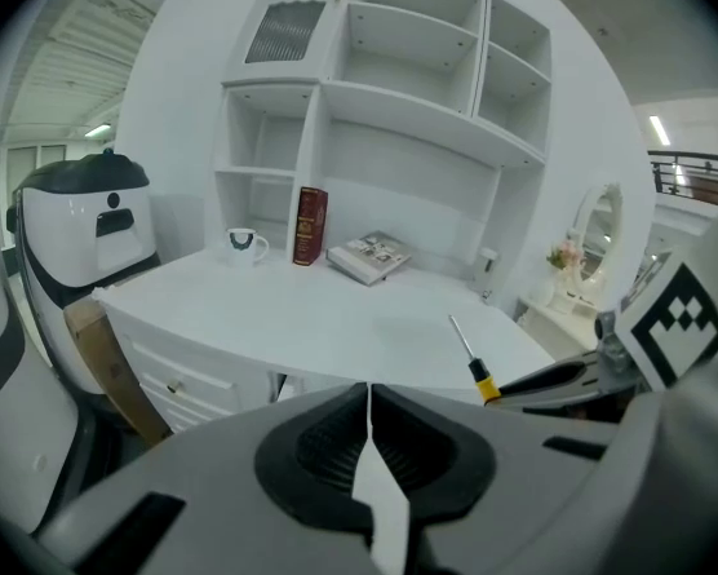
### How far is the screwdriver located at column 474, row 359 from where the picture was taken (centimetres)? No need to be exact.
Close to 17 centimeters.

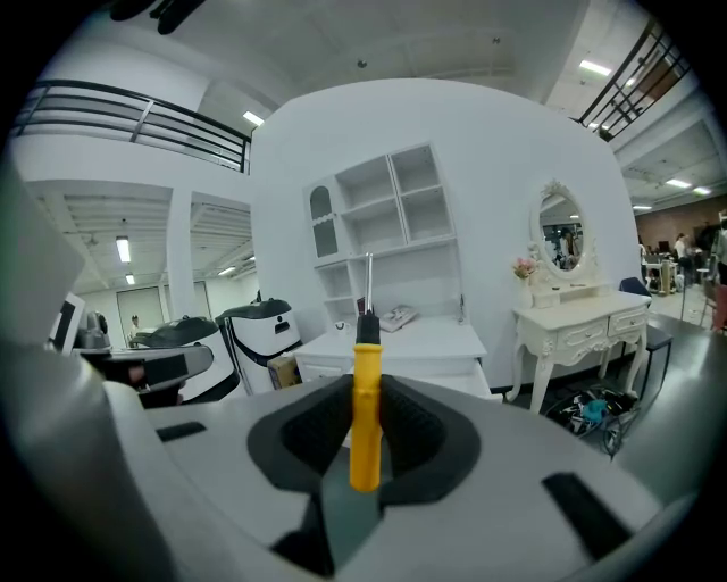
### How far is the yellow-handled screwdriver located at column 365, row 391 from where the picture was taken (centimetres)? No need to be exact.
Close to 10 centimeters.

